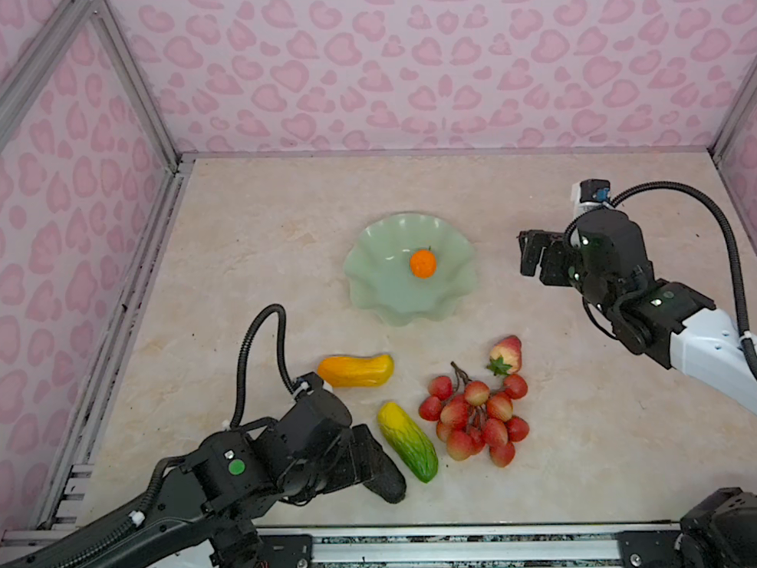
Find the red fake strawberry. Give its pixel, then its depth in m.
(505, 355), 0.890 m
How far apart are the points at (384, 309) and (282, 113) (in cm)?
47.8
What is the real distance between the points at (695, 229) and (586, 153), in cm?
27.2
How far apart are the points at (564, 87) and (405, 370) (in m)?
0.63
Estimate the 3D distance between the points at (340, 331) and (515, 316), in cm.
30.2
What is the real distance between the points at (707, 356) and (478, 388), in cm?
36.4
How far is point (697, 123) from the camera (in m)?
1.22
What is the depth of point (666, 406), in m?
0.89
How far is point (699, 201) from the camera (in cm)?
66.5
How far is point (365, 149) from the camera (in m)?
1.26
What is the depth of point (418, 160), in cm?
123.0
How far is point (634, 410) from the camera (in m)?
0.88
